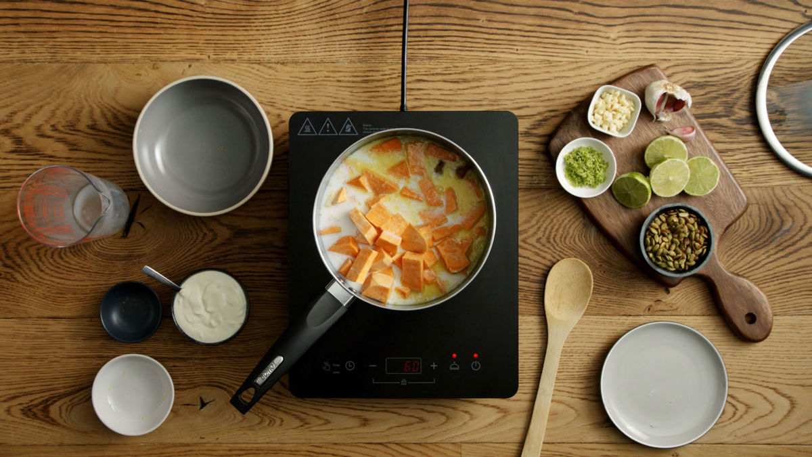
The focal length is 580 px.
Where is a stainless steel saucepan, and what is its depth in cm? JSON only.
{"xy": [342, 287], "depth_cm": 58.8}
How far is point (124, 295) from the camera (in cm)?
72.6
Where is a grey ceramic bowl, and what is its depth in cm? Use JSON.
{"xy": [202, 145], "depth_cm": 72.7}
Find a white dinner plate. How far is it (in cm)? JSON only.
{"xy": [664, 384], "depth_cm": 73.4}
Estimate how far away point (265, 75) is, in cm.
74.4
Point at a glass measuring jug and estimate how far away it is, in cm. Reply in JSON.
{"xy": [70, 206], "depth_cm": 72.4}
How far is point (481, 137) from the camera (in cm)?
67.9
